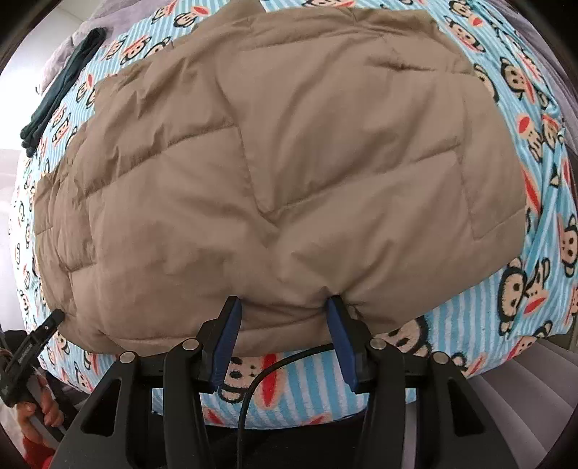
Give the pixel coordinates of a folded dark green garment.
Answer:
(61, 90)

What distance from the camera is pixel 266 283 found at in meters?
0.116

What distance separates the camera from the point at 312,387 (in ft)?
0.525

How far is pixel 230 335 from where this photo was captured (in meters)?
0.094

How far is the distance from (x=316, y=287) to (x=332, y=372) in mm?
93

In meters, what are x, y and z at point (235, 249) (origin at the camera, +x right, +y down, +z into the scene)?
(-0.025, 0.002, 0.114)

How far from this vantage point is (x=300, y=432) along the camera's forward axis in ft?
0.554

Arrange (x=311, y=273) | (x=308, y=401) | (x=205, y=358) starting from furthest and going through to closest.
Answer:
(x=308, y=401) > (x=311, y=273) > (x=205, y=358)

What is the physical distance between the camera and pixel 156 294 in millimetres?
125

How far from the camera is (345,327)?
0.086 metres

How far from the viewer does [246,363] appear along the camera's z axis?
0.161 meters

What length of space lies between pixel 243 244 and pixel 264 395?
5.67 inches

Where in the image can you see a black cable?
(251, 388)

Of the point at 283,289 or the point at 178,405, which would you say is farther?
the point at 283,289

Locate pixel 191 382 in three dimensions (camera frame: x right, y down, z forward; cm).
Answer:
(-3.0, 4.4, 5.8)

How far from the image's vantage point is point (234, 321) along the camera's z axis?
0.339 feet

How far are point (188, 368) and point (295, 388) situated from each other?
0.440ft

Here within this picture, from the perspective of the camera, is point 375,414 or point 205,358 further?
point 205,358
